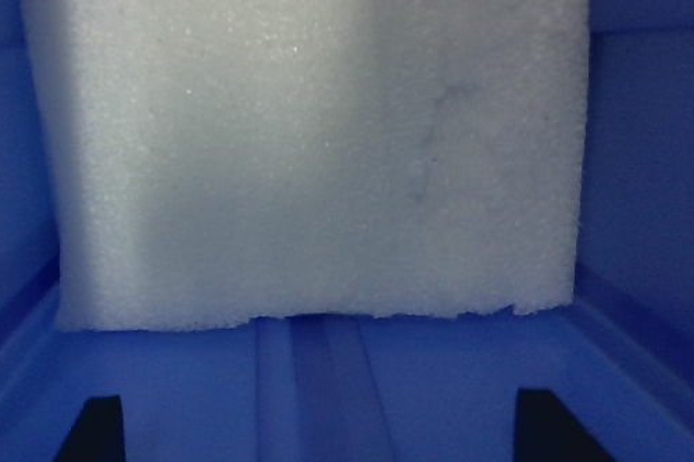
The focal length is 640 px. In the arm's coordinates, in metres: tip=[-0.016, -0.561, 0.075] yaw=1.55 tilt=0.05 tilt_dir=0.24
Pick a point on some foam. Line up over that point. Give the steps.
Foam: at (303, 79)
Going straight down, the gripper lands at: (312, 406)
Gap right in the picture ≈ 0.000 m
Gap up in the picture ≈ 0.081 m
Picture right, in the arm's axes = (cos(yaw), sin(yaw)) = (cos(1.55), sin(1.55)) = (0.021, 1.000)
Picture up, in the arm's axes = (-sin(yaw), cos(yaw)) = (-1.000, 0.021)
Move = gap right × picture right + gap up × picture up = 0.000 × (0.021, 1.000) + 0.081 × (-1.000, 0.021) = (-0.081, 0.002) m
Target = tip + move = (-0.016, -0.561) + (-0.081, 0.002) = (-0.097, -0.559) m
Length of the move = √((-0.081)² + 0.002²) = 0.081 m
Lined up before moving (within 0.02 m)? 0.081 ≥ 0.02, so no
